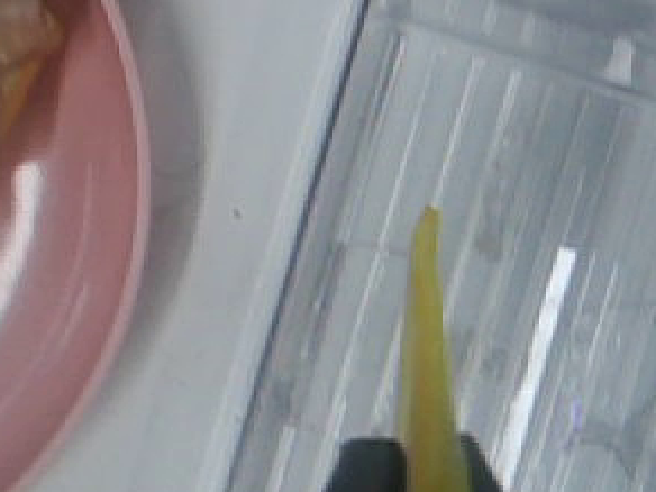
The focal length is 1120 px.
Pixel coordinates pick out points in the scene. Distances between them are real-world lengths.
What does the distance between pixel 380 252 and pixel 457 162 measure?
0.03 meters

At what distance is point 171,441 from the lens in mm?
300

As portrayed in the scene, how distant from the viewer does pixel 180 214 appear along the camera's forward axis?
0.29m

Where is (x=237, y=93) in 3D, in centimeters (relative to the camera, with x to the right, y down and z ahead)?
(-2.3, -3.9, 29.1)

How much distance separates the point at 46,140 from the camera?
283 mm

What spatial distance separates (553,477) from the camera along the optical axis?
1.020ft

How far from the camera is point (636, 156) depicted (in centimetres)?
30.2

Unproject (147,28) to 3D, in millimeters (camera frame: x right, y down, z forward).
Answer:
(-45, -55, 287)

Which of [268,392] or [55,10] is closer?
[55,10]

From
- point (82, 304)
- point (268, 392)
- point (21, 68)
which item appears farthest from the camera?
point (268, 392)

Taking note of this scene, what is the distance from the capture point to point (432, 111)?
0.30 metres

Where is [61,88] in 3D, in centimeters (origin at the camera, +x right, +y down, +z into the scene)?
(-6.5, -3.8, 27.9)

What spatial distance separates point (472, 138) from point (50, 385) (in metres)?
0.12

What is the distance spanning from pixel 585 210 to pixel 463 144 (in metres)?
0.04

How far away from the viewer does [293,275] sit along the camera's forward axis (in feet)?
0.98

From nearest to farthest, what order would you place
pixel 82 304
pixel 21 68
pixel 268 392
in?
1. pixel 21 68
2. pixel 82 304
3. pixel 268 392

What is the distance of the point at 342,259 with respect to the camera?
0.30 meters

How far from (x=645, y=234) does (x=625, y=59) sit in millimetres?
49

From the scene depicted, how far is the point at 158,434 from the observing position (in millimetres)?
300

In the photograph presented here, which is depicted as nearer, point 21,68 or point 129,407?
point 21,68

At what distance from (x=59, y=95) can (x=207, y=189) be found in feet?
0.14

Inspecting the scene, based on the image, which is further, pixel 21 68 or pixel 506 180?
pixel 506 180
